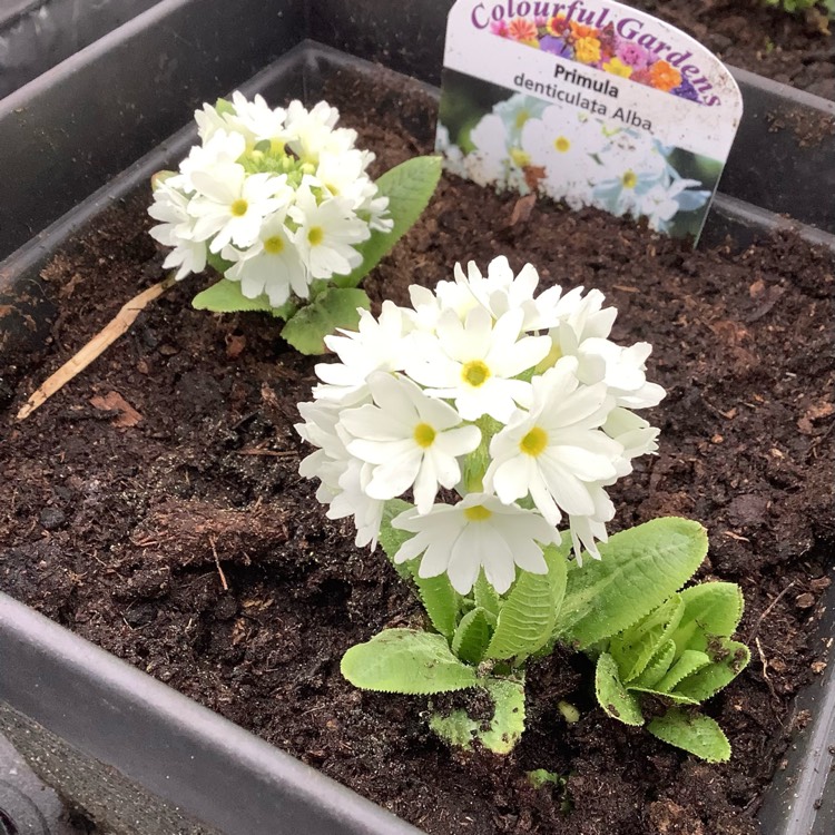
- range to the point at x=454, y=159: 353 mm
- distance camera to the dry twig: 314 mm
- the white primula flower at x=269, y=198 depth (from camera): 280 mm
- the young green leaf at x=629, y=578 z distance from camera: 245 mm
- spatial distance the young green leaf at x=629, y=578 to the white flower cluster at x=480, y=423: 47 mm
